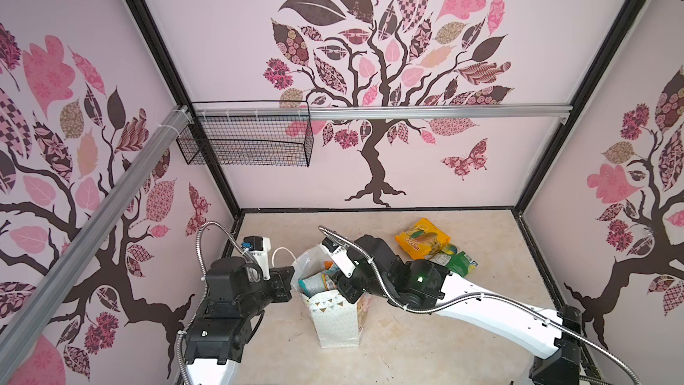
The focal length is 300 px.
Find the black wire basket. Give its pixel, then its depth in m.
(280, 133), 0.964 m
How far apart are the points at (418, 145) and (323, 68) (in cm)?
40.7
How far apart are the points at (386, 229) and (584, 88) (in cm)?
75.8
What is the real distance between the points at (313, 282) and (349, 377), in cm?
28.5
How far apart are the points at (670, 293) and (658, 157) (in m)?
0.31
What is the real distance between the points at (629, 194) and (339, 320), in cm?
80.7
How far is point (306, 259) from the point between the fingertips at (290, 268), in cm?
9.3
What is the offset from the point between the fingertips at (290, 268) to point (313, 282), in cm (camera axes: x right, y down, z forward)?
4.1, 4.3, 7.9
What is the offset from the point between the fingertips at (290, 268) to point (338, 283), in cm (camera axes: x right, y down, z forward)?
12.4, 1.6, -11.9
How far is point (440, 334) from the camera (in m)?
0.91
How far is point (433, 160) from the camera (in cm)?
111.8
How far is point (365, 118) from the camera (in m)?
0.99
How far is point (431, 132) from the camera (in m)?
1.03
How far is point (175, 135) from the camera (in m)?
0.82
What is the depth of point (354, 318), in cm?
76.5
